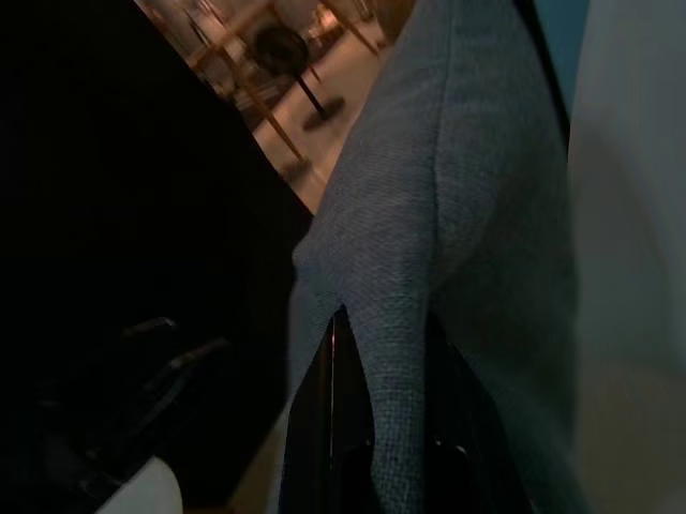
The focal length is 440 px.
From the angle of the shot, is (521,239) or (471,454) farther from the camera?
(521,239)

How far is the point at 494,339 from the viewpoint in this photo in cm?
12.0

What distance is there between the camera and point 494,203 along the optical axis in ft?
0.356

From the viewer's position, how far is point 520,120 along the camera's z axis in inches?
5.08

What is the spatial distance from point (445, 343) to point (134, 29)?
903mm

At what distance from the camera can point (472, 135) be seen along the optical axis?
0.371 ft

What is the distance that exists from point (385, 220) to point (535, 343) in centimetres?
6.9

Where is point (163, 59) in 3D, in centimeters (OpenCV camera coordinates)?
(-33.7, -36.1, 81.3)

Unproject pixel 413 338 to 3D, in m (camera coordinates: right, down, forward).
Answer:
(0.012, 0.015, 0.076)

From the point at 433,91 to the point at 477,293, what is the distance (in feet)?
0.191

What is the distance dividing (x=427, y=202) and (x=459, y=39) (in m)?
0.073

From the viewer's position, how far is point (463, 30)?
138 mm

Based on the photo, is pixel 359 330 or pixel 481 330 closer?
pixel 359 330

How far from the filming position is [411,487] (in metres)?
0.064

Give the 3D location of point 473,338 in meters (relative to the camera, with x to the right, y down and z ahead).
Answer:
(0.034, 0.023, 0.115)

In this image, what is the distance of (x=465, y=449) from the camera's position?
6.4 cm

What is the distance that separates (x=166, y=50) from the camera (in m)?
0.816

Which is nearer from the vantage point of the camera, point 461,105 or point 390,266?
point 390,266

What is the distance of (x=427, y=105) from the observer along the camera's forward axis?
0.393 feet

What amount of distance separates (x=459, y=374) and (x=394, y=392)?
12mm
